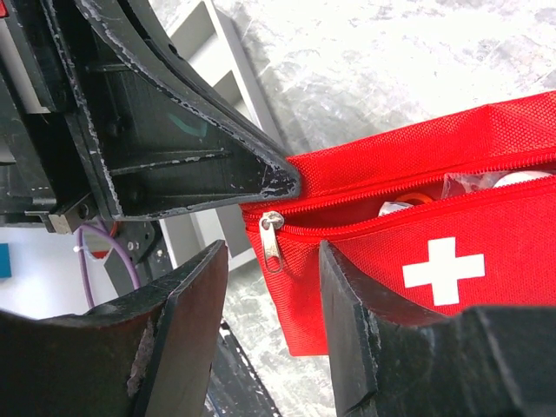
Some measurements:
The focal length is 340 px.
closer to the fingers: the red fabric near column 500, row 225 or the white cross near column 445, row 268 The white cross
